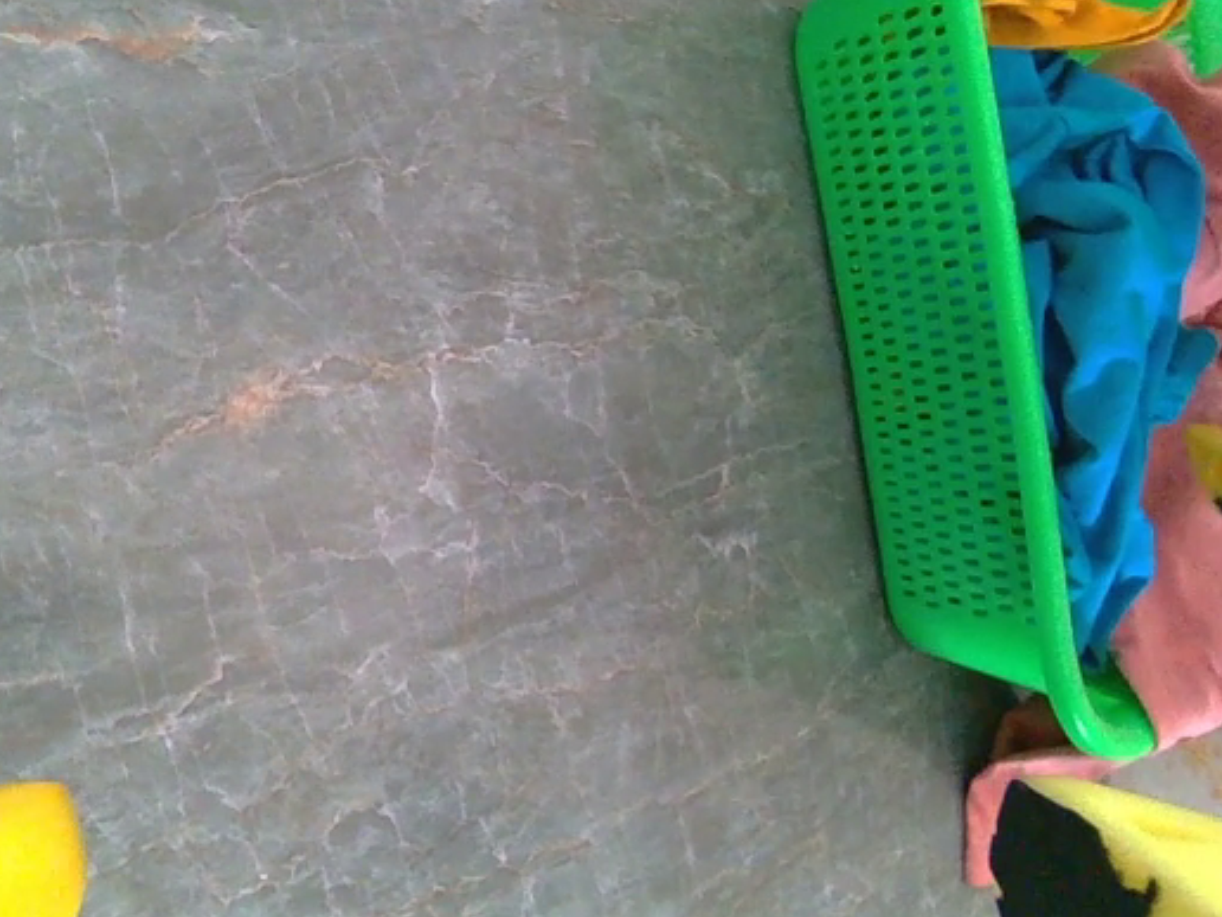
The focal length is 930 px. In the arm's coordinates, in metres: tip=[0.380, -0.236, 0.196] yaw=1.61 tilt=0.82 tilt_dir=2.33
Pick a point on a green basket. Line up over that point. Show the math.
Green basket: at (894, 65)
Where the gripper would land: (96, 654)
Gap right in the picture ~ 0.269 m
Gap up in the picture ~ 0.209 m
Picture right, in the arm's axes = (cos(yaw), sin(yaw)) = (cos(1.61), sin(1.61)) = (-0.039, 0.999)
Picture up, in the arm's axes = (-sin(yaw), cos(yaw)) = (-0.999, -0.039)
Move = gap right * picture right + gap up * picture up = 0.269 * (-0.039, 0.999) + 0.209 * (-0.999, -0.039) = (-0.219, 0.261) m
Goal = tip + move = (0.380, -0.236) + (-0.219, 0.261) = (0.161, 0.025) m
Length of the move = sqrt((-0.219)**2 + 0.261**2) = 0.341 m
Lined up before the move (within 0.02 m)? 0.341 >= 0.02, so no
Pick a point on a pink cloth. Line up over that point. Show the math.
Pink cloth: at (1204, 640)
Where the gripper would land: (96, 654)
Gap right in the picture ~ 0.424 m
Gap up in the picture ~ -0.022 m
Picture right, in the arm's axes = (cos(yaw), sin(yaw)) = (cos(1.61), sin(1.61)) = (-0.039, 0.999)
Picture up, in the arm's axes = (-sin(yaw), cos(yaw)) = (-0.999, -0.039)
Move = gap right * picture right + gap up * picture up = 0.424 * (-0.039, 0.999) + (-0.022) * (-0.999, -0.039) = (0.005, 0.424) m
Goal = tip + move = (0.380, -0.236) + (0.005, 0.424) = (0.385, 0.188) m
Length of the move = sqrt(0.005**2 + 0.424**2) = 0.424 m
Lined up before the move (within 0.02 m)? 0.424 >= 0.02, so no
